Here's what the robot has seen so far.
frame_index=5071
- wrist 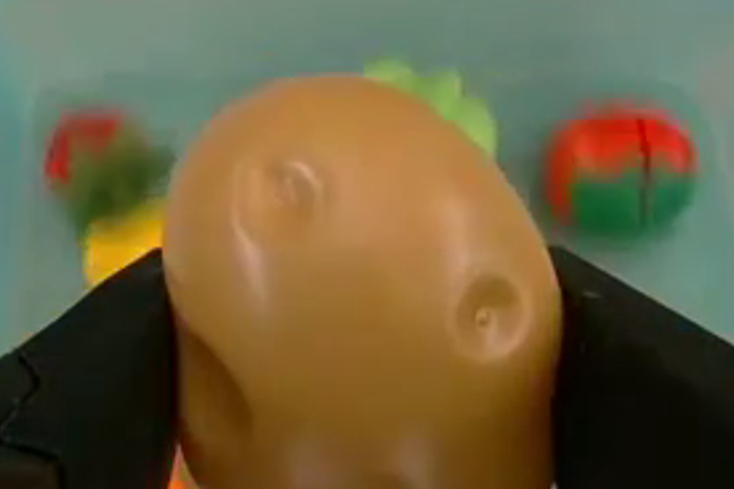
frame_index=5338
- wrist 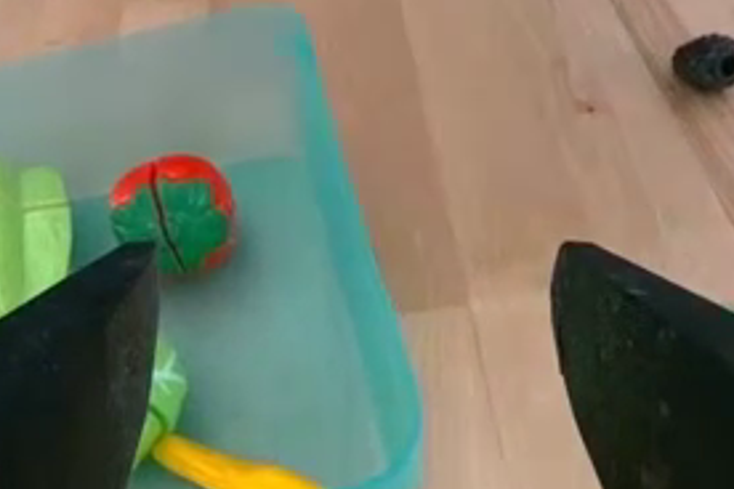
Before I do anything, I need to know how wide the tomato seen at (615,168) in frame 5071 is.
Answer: Something like 43 millimeters.
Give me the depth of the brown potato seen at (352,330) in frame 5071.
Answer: That's 79 millimeters.
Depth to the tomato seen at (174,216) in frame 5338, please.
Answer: 288 millimeters.
